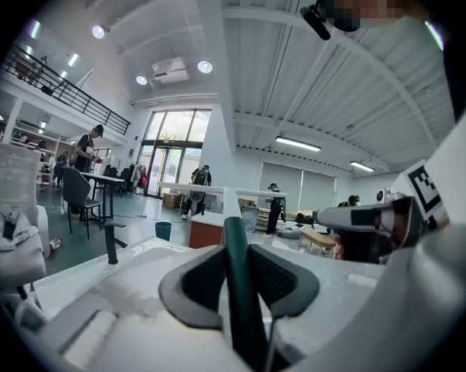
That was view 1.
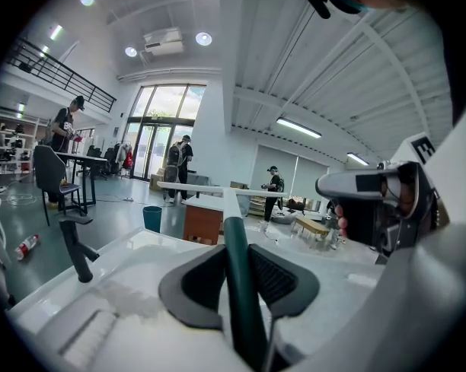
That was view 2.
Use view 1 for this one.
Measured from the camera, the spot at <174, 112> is 4.65m away.
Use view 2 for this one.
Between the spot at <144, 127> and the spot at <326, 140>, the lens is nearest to the spot at <326, 140>.
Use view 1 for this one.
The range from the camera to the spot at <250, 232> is 3.33m.
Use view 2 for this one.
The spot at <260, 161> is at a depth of 3.88m.
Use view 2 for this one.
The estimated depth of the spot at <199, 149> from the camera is 3.61m.
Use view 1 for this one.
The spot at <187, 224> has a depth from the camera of 2.30m.
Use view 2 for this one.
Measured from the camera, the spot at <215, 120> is 3.55m away.
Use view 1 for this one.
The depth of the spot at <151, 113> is 4.50m.
